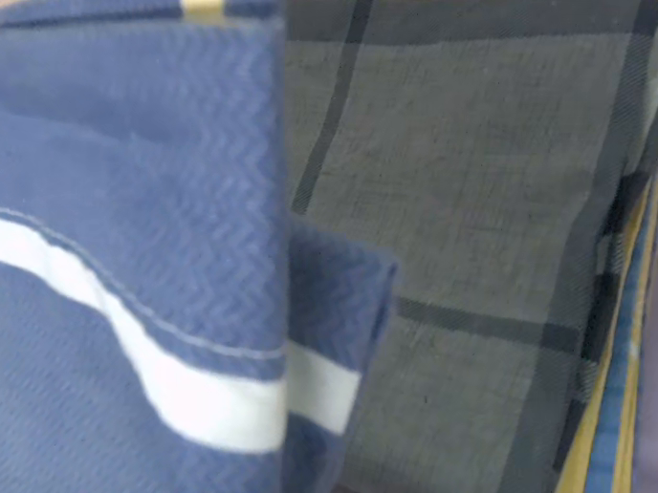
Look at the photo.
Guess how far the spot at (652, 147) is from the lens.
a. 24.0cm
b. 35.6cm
a.
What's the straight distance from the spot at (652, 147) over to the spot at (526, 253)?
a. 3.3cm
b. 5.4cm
b.
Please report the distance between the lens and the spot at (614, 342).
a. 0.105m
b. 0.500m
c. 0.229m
c.
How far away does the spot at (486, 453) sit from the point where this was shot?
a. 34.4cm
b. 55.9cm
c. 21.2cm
c.
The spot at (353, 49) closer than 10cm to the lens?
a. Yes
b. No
b.
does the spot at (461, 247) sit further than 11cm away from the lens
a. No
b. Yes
b.
